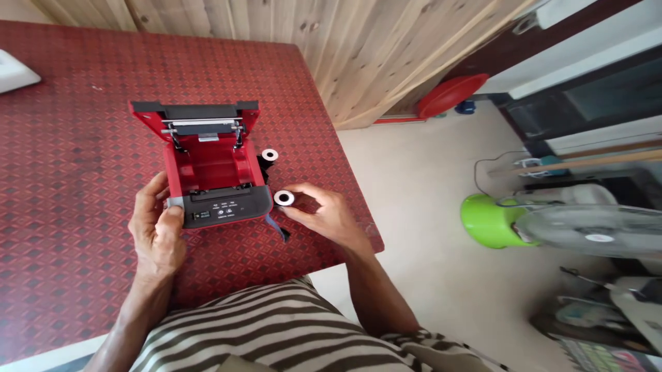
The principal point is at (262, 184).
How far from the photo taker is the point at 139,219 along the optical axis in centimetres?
18.7

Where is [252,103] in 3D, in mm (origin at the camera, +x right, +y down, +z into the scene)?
(-11, -113, 174)

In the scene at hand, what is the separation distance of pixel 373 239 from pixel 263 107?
0.45 metres

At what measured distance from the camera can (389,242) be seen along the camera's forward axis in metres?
1.44

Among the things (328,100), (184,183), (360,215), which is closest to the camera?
(184,183)

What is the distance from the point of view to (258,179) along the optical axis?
0.23m

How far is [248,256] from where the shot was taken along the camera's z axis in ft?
0.93

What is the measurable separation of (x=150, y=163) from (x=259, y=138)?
0.704 feet

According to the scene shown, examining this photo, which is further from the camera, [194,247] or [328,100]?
[328,100]

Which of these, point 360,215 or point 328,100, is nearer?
point 360,215

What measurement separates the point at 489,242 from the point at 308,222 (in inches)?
89.85

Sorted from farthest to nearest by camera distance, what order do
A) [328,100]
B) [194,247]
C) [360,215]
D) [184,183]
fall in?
1. [328,100]
2. [360,215]
3. [194,247]
4. [184,183]

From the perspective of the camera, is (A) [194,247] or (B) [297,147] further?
(B) [297,147]

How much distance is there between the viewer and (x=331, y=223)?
0.23 meters

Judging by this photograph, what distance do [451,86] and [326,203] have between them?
2.01 m

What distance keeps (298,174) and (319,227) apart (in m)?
0.15

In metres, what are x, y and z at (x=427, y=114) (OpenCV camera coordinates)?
(1.492, -0.844, 1.509)

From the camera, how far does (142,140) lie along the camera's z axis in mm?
300

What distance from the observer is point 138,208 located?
7.50 inches

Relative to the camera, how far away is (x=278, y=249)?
298 millimetres

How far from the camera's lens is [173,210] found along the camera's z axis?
0.590ft

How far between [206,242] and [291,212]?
159 mm

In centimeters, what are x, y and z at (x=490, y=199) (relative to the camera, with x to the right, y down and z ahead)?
(206.2, 18.2, 150.7)
